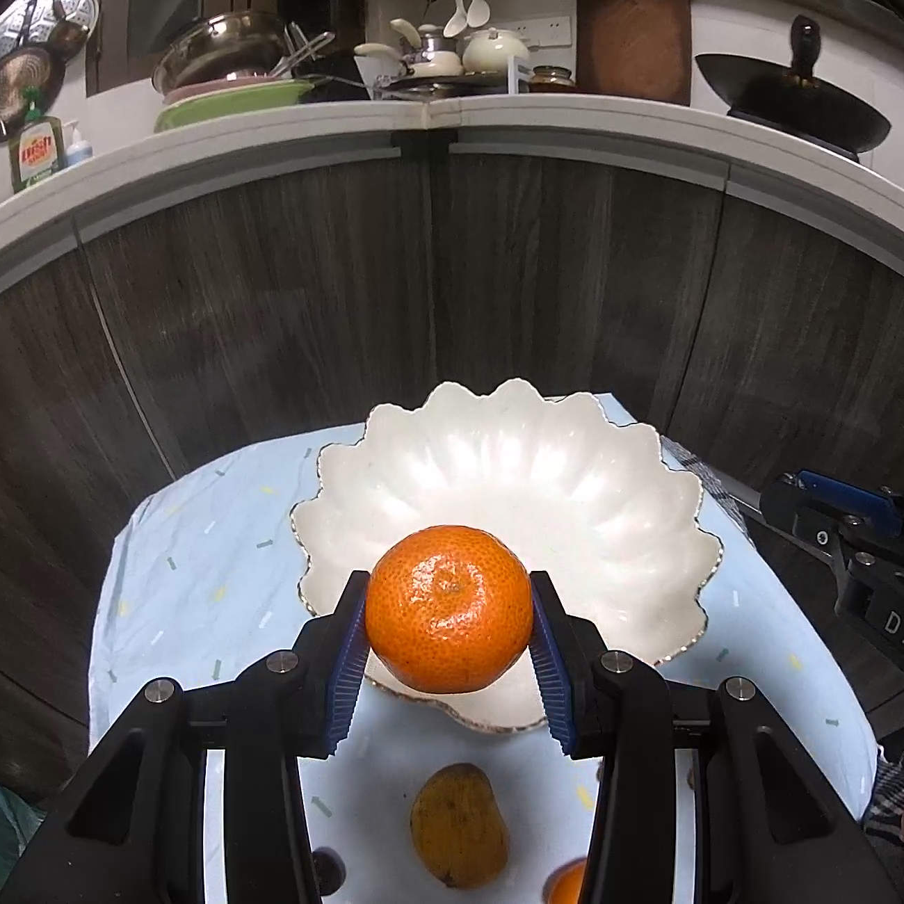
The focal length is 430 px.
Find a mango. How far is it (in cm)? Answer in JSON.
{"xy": [459, 825], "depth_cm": 16.1}
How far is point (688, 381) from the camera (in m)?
0.418
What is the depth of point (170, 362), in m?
0.370
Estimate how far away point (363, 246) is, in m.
0.485
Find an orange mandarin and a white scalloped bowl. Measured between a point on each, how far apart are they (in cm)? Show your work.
Orange mandarin: at (450, 609), depth ~ 9.0 cm
White scalloped bowl: at (523, 453), depth ~ 37.3 cm
Difference across the image ~ 8.1 cm
Depth difference = 37.3 - 9.0 = 28.3 cm
Distance = sqrt(difference across the image**2 + depth difference**2) = sqrt(8.1**2 + 28.3**2) = 29.4 cm
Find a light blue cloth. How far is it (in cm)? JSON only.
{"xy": [190, 578], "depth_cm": 30.1}
